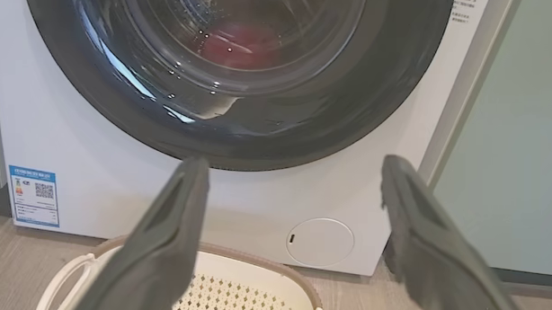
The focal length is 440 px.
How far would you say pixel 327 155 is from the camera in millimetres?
596

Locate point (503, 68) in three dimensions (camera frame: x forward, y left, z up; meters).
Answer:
(0.566, -0.306, 0.115)

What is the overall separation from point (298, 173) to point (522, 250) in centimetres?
43.6

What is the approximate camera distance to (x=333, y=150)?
1.941 feet

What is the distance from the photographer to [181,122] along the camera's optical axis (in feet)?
1.946

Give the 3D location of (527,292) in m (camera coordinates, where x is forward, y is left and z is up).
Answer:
(0.871, -0.503, -0.277)

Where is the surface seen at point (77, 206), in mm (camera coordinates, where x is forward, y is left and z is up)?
(720, 309, -79)

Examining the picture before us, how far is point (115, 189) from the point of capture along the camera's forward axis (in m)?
0.697

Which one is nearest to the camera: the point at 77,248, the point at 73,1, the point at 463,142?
the point at 73,1

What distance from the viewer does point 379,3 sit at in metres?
0.507

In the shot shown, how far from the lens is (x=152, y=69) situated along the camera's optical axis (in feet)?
1.906

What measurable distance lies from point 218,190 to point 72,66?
0.876ft

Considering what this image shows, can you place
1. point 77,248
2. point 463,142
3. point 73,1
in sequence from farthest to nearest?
point 77,248, point 463,142, point 73,1

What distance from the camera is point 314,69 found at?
0.569 meters

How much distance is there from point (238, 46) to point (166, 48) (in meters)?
0.095

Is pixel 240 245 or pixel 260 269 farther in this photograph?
pixel 240 245

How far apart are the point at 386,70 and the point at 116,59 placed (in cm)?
33.9

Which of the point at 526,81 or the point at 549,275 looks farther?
the point at 549,275

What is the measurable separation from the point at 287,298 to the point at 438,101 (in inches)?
13.18

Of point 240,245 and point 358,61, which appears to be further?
point 240,245

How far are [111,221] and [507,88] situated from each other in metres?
0.631

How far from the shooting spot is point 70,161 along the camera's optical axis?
67.0cm

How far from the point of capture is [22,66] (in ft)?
1.922
